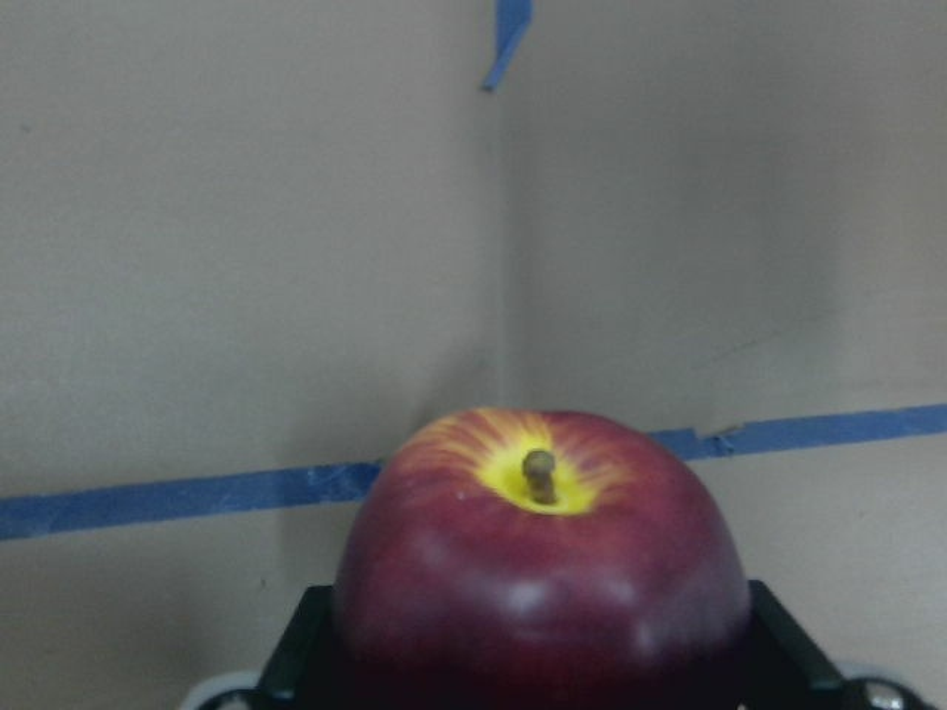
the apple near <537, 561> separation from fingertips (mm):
36
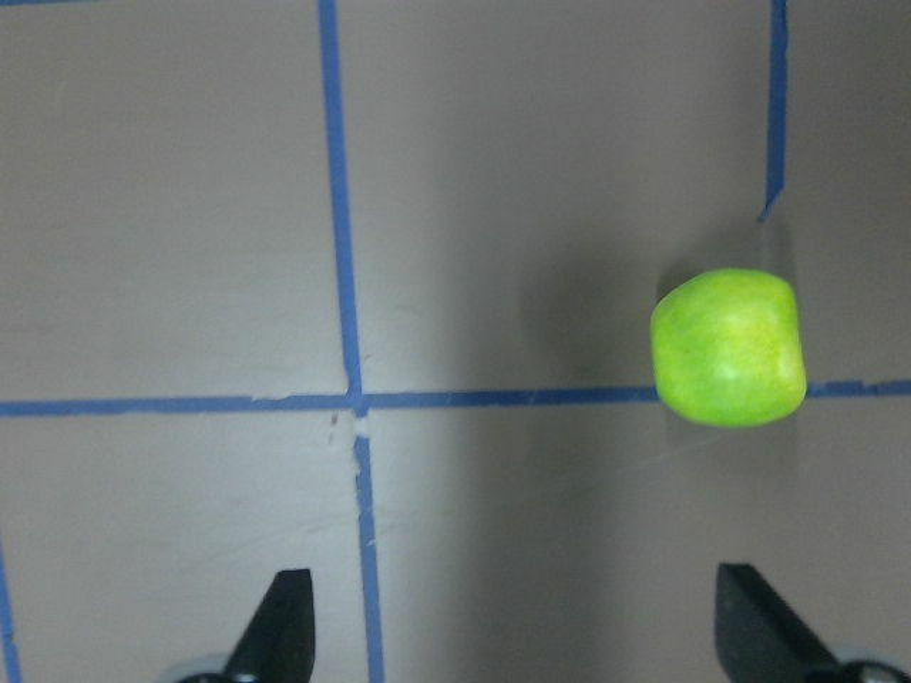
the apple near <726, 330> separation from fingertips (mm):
208
